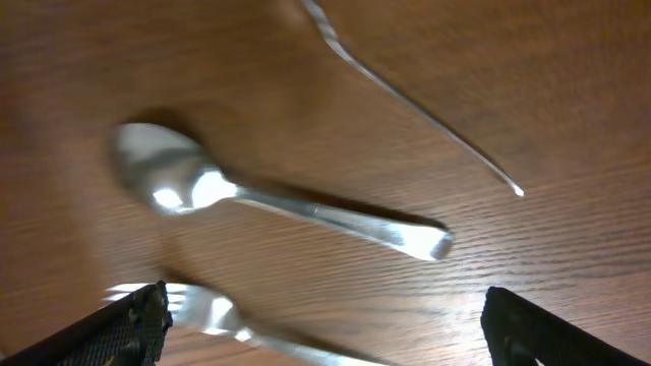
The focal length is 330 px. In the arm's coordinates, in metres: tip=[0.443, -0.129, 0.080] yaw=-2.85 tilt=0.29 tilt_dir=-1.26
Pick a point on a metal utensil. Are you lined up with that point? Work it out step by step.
Metal utensil: at (201, 309)
Going straight down, the gripper lands at: (324, 223)
Offset right in the image ~ -0.071 m
Offset up in the image ~ -0.053 m
Image right, in the arm's axes = (cos(yaw), sin(yaw)) = (cos(-2.85), sin(-2.85)) = (-0.958, -0.287)
Image up, in the arm's axes = (-sin(yaw), cos(yaw)) = (0.287, -0.958)
Move = offset right * image right + offset up * image up = -0.071 * (-0.958, -0.287) + (-0.053) * (0.287, -0.958) = (0.053, 0.071) m
Goal = tip + move = (0.443, -0.129) + (0.053, 0.071) = (0.496, -0.058) m
Length of the move = sqrt(0.053**2 + 0.071**2) = 0.089 m
Lined up (within 0.02 m)? 0.089 >= 0.02, so no
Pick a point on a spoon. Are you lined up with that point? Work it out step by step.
Spoon: at (166, 168)
Going straight down, the gripper lands at: (324, 223)
Offset right in the image ~ -0.083 m
Offset up in the image ~ 0.030 m
Image right, in the arm's axes = (cos(yaw), sin(yaw)) = (cos(-2.85), sin(-2.85)) = (-0.958, -0.287)
Image up, in the arm's axes = (-sin(yaw), cos(yaw)) = (0.287, -0.958)
Move = offset right * image right + offset up * image up = -0.083 * (-0.958, -0.287) + 0.030 * (0.287, -0.958) = (0.088, -0.005) m
Goal = tip + move = (0.443, -0.129) + (0.088, -0.005) = (0.531, -0.134) m
Length of the move = sqrt(0.088**2 + (-0.005)**2) = 0.088 m
Lined up (within 0.02 m)? 0.088 >= 0.02, so no
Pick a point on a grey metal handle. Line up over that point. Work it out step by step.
Grey metal handle: at (421, 240)
Going straight down, the gripper lands at: (324, 223)
Offset right in the image ~ 0.053 m
Offset up in the image ~ -0.011 m
Image right, in the arm's axes = (cos(yaw), sin(yaw)) = (cos(-2.85), sin(-2.85)) = (-0.958, -0.287)
Image up, in the arm's axes = (-sin(yaw), cos(yaw)) = (0.287, -0.958)
Move = offset right * image right + offset up * image up = 0.053 * (-0.958, -0.287) + (-0.011) * (0.287, -0.958) = (-0.054, -0.005) m
Goal = tip + move = (0.443, -0.129) + (-0.054, -0.005) = (0.389, -0.134) m
Length of the move = sqrt((-0.054)**2 + (-0.005)**2) = 0.054 m
Already lined up (within 0.02 m)? 0.054 >= 0.02, so no
